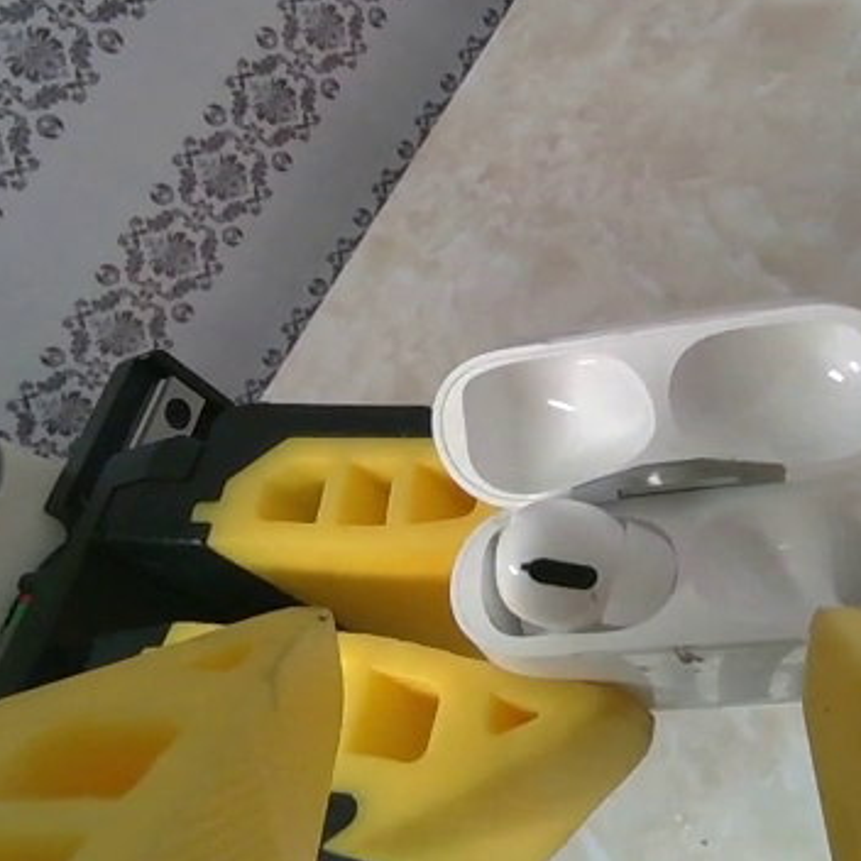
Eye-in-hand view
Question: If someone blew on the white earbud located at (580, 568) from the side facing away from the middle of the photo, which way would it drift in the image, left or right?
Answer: Left

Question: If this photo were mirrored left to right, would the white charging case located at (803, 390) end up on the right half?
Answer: No

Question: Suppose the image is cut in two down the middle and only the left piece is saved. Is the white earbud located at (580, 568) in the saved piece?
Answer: No

